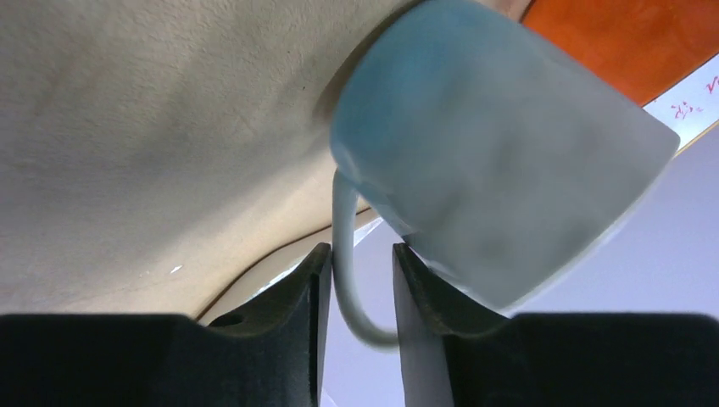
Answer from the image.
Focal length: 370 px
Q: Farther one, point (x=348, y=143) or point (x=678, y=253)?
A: point (x=678, y=253)
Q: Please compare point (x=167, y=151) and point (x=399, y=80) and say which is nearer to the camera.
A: point (x=167, y=151)
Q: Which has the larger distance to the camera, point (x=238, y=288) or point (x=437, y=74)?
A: point (x=238, y=288)
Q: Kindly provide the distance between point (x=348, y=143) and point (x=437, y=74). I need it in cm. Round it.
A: approx. 4cm
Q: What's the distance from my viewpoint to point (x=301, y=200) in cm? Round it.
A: approx. 22cm
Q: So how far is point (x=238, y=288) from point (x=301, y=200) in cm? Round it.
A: approx. 10cm
